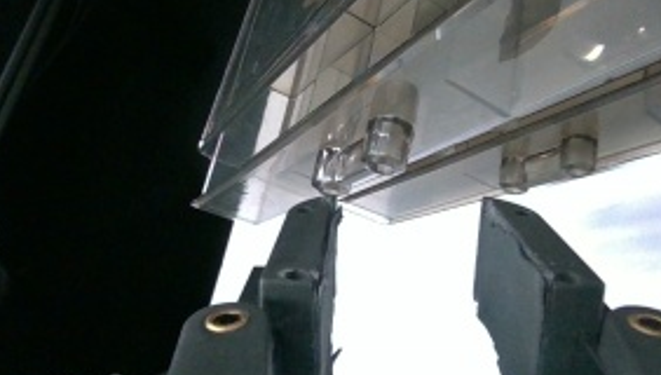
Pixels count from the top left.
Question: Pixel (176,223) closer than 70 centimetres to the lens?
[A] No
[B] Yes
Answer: [A] No

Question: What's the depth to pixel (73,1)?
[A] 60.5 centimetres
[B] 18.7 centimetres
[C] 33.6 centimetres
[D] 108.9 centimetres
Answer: [D] 108.9 centimetres

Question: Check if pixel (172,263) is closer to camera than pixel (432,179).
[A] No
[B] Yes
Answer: [A] No

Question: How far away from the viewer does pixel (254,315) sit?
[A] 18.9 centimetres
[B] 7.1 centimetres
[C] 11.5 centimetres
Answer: [B] 7.1 centimetres

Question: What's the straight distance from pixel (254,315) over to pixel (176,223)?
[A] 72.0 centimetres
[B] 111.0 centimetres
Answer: [B] 111.0 centimetres

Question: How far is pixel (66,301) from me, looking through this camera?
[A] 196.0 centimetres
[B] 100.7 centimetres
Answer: [B] 100.7 centimetres

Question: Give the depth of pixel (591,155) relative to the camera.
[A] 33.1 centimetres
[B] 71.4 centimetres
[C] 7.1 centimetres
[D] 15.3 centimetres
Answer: [D] 15.3 centimetres

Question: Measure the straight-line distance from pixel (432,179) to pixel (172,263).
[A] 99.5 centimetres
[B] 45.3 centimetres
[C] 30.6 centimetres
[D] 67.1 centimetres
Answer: [A] 99.5 centimetres

